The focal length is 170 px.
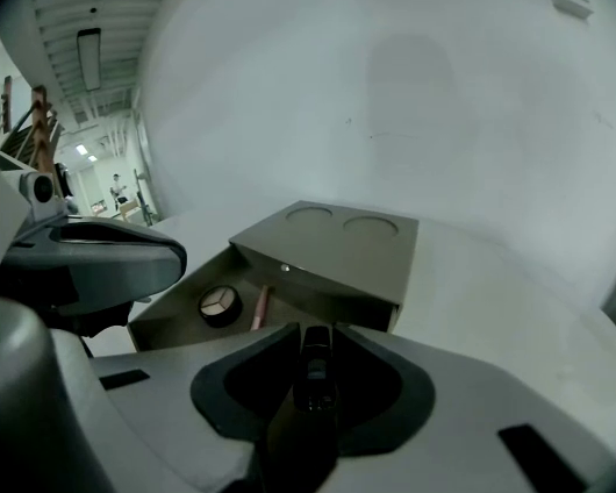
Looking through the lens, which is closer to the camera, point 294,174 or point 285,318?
point 285,318

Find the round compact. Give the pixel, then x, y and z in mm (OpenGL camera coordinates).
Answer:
(219, 304), at (-105, -69, -194)

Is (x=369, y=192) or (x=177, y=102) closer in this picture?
(x=369, y=192)

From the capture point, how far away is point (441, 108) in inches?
8.80

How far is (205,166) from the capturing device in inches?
32.34

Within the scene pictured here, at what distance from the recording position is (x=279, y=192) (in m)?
0.586

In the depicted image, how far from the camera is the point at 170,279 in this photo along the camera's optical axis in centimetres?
9.2

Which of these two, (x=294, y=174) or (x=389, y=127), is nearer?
(x=389, y=127)

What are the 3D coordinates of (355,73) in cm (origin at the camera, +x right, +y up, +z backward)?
(10.0, 37.8, -27.3)

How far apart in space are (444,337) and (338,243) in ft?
0.525

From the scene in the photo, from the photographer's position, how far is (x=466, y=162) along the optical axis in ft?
0.805

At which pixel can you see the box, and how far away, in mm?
(172,327), 188 mm

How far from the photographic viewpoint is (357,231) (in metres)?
0.236

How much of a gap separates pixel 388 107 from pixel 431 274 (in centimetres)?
33.8

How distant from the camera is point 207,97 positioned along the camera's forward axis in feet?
1.853

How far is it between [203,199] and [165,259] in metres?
1.138

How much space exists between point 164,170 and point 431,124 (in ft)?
6.752

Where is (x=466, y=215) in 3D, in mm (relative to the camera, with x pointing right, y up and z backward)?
(343, 61, -293)

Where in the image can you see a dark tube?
(315,381)

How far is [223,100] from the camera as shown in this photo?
0.523m
